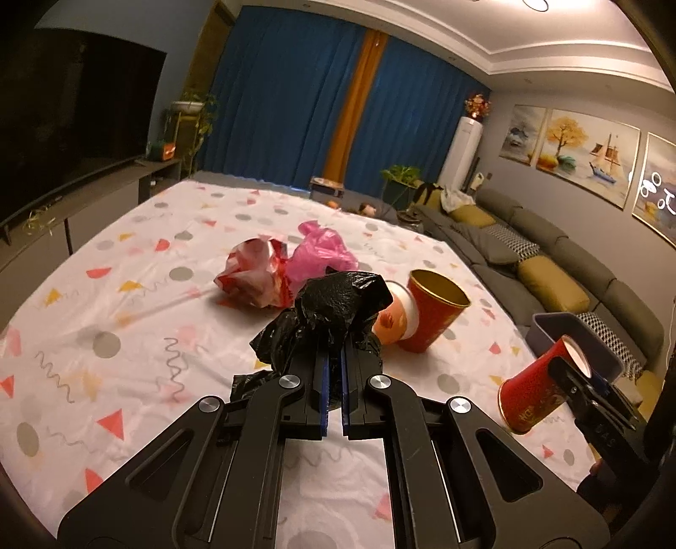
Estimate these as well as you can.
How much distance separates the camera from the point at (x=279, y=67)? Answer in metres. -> 2.301 metres
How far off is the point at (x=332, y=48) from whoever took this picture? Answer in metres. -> 2.235 metres
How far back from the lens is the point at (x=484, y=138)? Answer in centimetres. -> 275.2 centimetres
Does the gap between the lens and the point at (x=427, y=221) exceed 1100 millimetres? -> yes
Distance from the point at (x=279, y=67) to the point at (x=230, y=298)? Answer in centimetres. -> 320.3 centimetres
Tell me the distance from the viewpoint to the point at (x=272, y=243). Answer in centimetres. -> 28.1 centimetres
